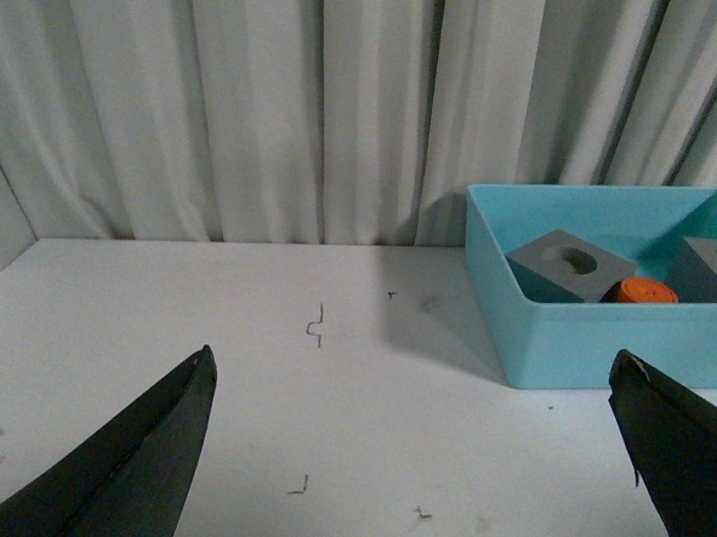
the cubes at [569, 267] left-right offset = 7.6in right
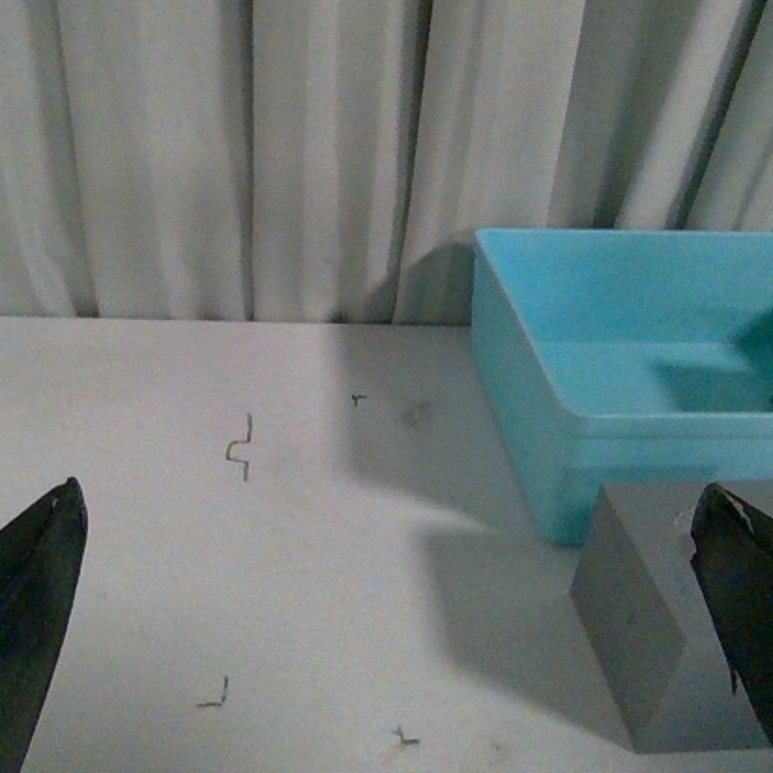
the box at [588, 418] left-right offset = 5.2in right
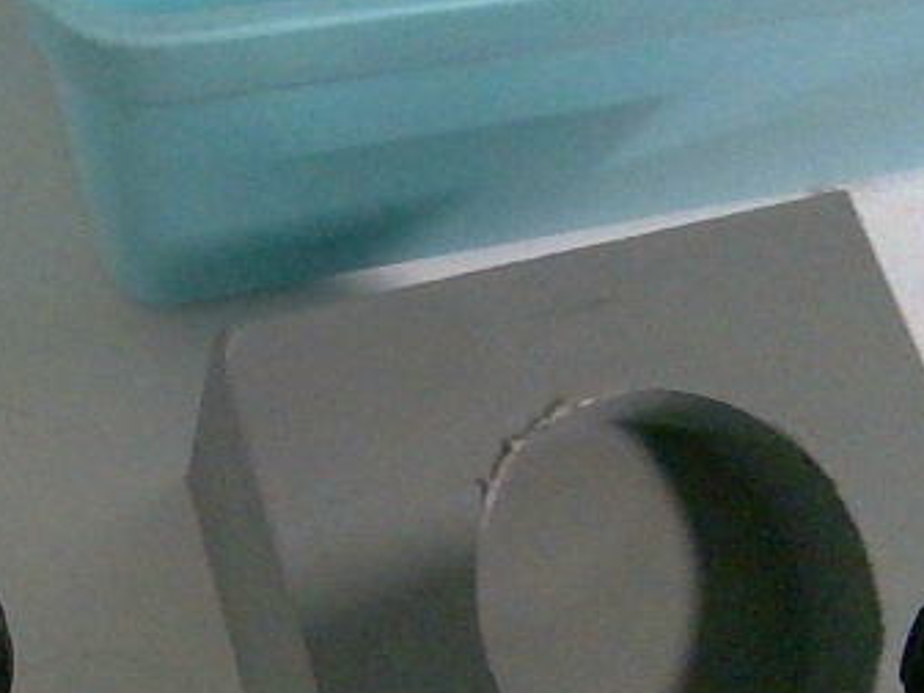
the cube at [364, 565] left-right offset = 0.2in left
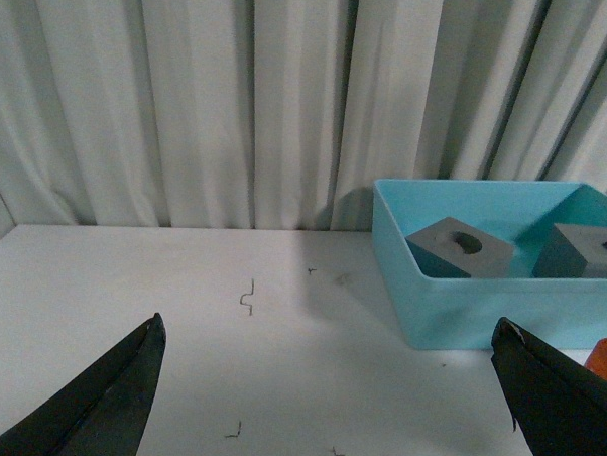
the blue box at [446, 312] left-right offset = 6.0in right
